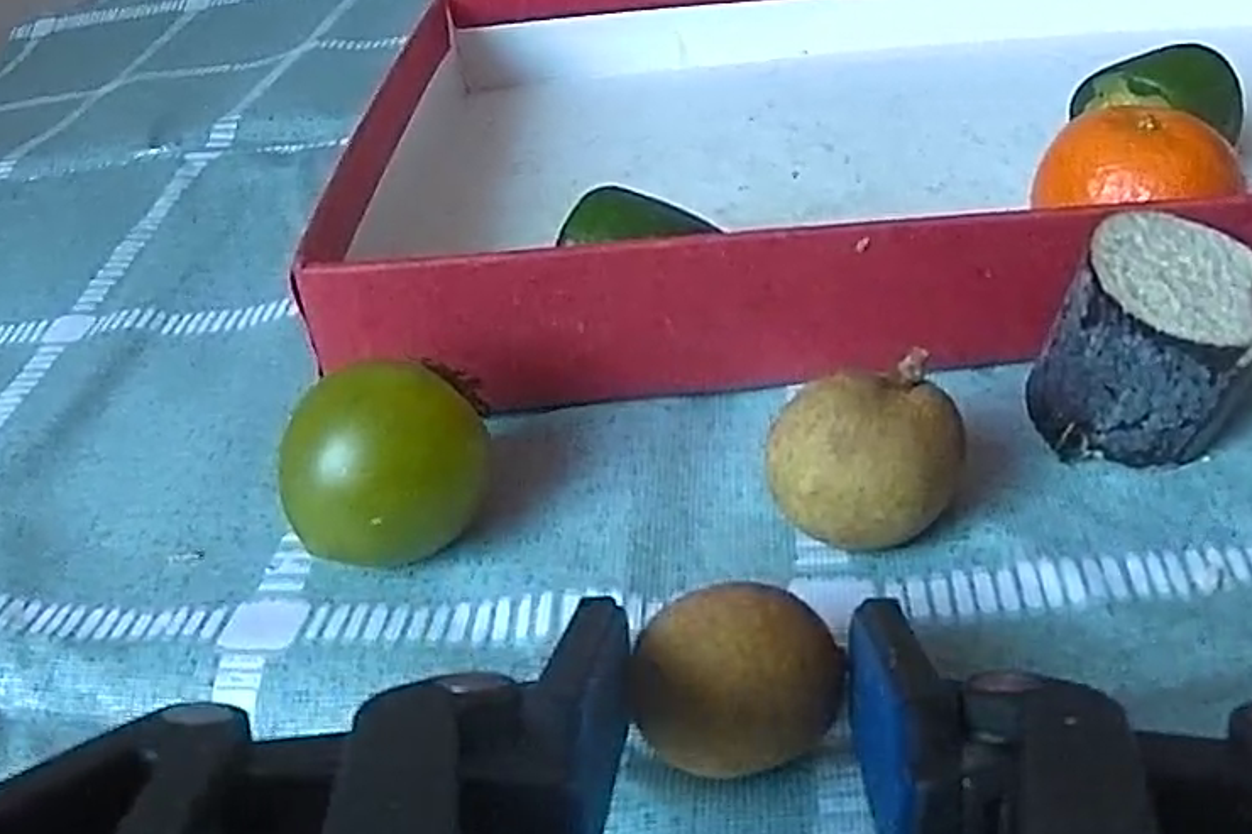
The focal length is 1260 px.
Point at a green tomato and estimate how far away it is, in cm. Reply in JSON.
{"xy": [379, 444], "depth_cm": 18.7}
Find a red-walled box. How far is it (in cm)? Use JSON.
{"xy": [860, 107], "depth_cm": 34.3}
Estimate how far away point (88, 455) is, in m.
0.233
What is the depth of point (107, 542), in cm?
20.9
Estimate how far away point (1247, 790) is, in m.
0.084
